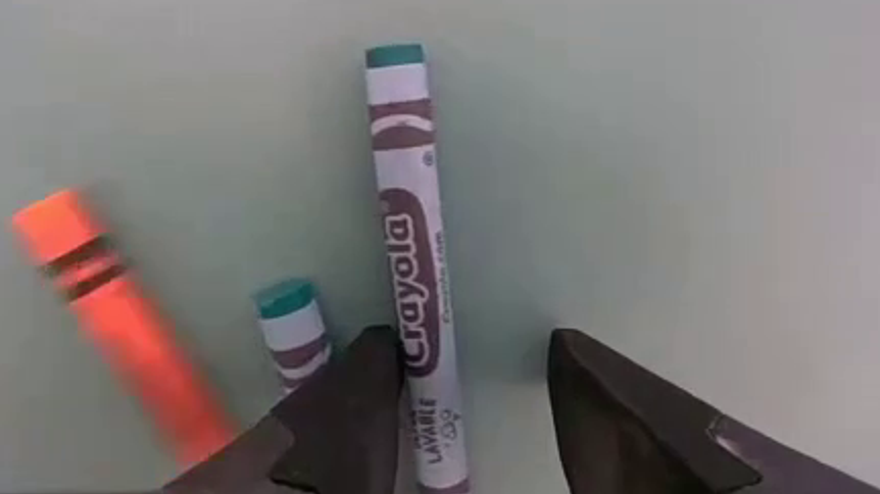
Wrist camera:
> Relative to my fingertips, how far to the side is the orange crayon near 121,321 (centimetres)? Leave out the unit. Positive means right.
-5.5
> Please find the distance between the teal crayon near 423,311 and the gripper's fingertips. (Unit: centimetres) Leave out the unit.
2.1
